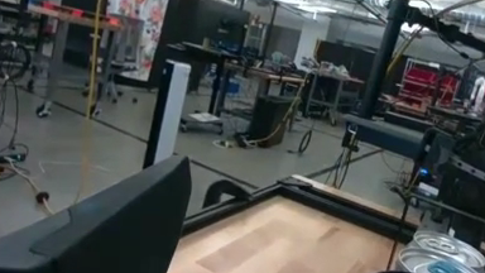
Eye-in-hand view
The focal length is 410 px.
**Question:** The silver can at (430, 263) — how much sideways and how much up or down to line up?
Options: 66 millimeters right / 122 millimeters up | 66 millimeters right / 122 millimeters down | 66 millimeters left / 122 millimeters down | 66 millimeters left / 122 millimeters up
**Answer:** 66 millimeters right / 122 millimeters down

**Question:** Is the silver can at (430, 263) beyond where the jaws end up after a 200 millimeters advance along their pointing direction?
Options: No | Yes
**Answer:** No

